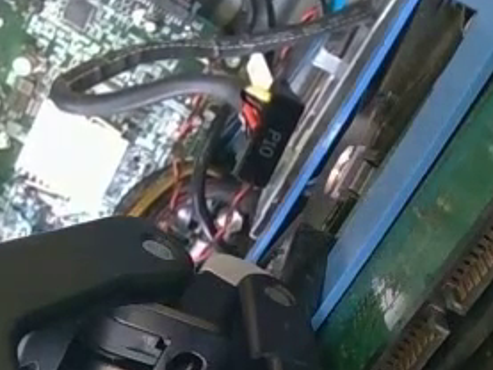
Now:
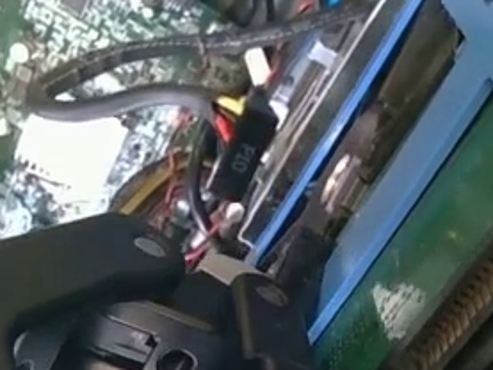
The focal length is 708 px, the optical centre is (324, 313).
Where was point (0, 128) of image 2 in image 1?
[0, 142]
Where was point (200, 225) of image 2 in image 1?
[204, 230]
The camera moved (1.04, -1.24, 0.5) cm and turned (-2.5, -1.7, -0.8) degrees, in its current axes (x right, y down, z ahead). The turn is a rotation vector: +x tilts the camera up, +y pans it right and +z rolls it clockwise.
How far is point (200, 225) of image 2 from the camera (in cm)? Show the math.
In image 1: (204, 230)
Lens distortion: small
With the camera's turn undone = (204, 230) rotated by (2.5, 1.7, 0.8) degrees = (226, 197)
Disparity in y = 197 - 225 = -28 px
Pixels from centre = 197 - 313 = -116 px
Depth = (focal length · move down - pixels from centre · move ahead) / disparity = (708 · (-1.24) - (-116) · 0.5) / (-28) = (-877.92 - (-58)) / (-28) = -819.92 / (-28) = 29.3 cm
